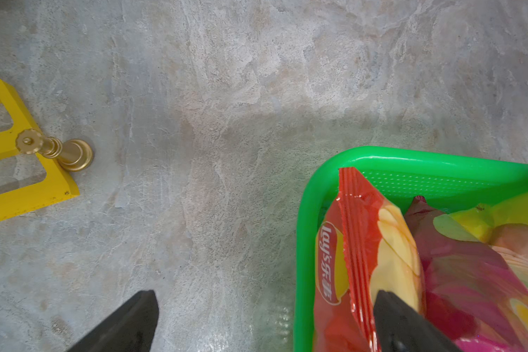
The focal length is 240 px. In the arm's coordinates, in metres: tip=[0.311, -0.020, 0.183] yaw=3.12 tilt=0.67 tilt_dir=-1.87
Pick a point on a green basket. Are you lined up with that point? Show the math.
Green basket: pixel (457, 182)
Spot straight below the gripper: (233, 242)
Error right in the image ≈ 0.209 m
Error up in the image ≈ 0.057 m
Image right, in the arm's axes = (cos(yaw), sin(yaw)) = (cos(3.12), sin(3.12)) = (-1.000, 0.022)
Image up, in the arm's axes = (-sin(yaw), cos(yaw)) = (-0.022, -1.000)
Move = error right × image right + error up × image up = 0.209 × (-1.000, 0.022) + 0.057 × (-0.022, -1.000) = (-0.210, -0.052) m
Target = tip + move = (0.311, -0.020) + (-0.210, -0.052) = (0.101, -0.072) m
Distance to move = √((-0.210)² + (-0.052)²) = 0.216 m
Lined up (within 0.02 m)? 0.216 ≥ 0.02, so no
